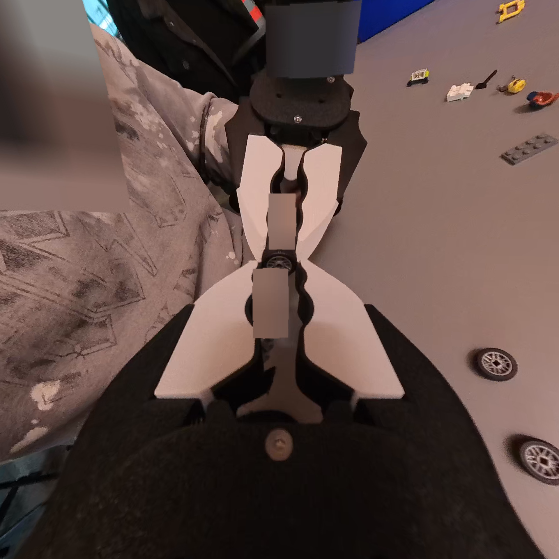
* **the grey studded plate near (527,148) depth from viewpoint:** 21 cm
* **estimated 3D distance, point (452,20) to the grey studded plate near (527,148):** 28 cm
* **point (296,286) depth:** 12 cm
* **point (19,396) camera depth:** 17 cm
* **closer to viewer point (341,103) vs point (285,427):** point (285,427)
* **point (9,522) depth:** 124 cm
